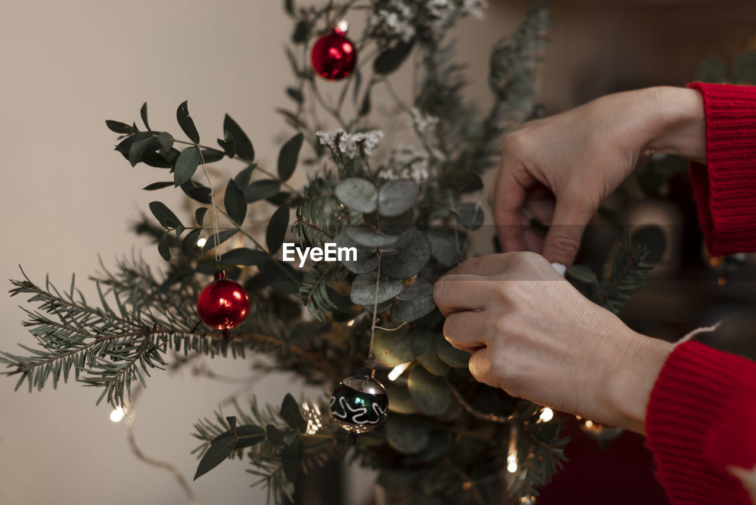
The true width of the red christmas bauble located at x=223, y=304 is 3 cm.
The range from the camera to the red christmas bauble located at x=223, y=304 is 41 cm.
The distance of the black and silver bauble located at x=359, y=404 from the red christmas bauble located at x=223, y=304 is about 10 cm.
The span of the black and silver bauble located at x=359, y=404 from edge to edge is 3 cm.
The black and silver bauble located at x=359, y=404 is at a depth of 39 cm.
